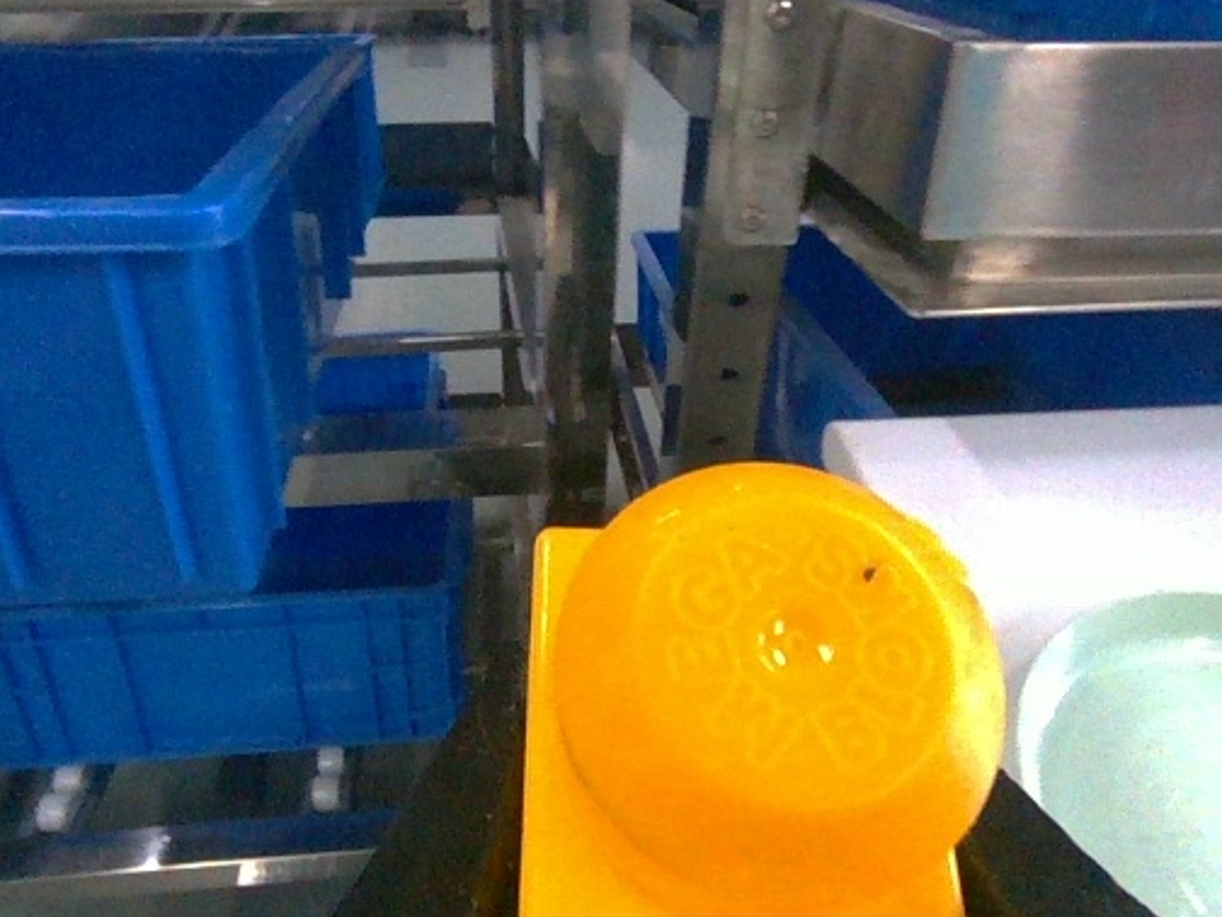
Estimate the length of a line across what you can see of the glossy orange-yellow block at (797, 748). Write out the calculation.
Real size ≈ 3.4 cm
Opposite edges: (527, 736), (999, 757)
Size in pixels = √((999 − 527)² + (757 − 736)²) = 472 px
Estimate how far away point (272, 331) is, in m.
0.430
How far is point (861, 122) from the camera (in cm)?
41.7
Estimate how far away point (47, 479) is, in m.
0.366
